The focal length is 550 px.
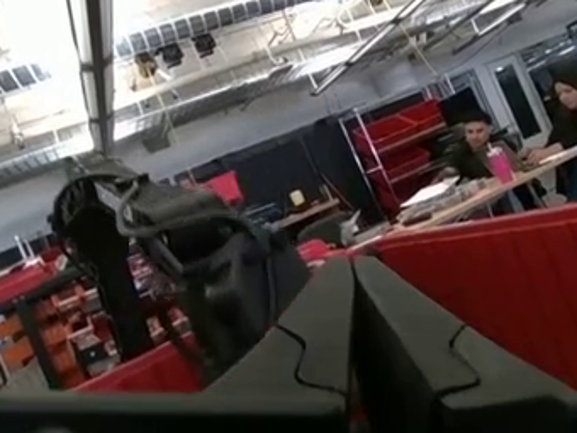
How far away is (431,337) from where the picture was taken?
7.1cm

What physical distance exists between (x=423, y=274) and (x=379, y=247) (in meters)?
0.08

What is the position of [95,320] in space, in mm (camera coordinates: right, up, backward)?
(-831, -444, -2400)

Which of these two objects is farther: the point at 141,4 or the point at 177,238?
the point at 141,4

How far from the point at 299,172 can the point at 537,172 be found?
2358mm

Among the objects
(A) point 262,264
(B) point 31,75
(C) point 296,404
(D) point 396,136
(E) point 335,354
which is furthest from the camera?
(D) point 396,136

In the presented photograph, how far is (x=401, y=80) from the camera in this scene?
16.382 ft

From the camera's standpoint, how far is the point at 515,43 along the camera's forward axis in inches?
191.63

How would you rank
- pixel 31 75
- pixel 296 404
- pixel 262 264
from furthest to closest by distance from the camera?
pixel 31 75
pixel 262 264
pixel 296 404

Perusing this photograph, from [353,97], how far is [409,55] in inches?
25.81

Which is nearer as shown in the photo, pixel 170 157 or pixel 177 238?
pixel 177 238

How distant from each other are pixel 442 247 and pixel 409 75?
4696 mm

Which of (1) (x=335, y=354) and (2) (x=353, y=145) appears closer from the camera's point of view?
(1) (x=335, y=354)

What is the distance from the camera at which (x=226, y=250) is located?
1.284ft

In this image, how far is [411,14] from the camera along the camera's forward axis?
471.3cm

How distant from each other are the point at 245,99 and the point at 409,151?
1568 mm

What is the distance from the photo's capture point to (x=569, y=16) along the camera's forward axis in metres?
4.83

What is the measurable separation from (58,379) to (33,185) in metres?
3.00

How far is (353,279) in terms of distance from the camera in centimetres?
9.2

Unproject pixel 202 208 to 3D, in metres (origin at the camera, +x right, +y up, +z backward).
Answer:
(-0.071, 0.007, -0.457)

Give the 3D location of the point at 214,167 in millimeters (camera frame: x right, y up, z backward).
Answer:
(-645, 435, -4803)

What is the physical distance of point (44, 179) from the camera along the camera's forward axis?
4.93m

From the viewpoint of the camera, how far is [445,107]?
444.1 cm
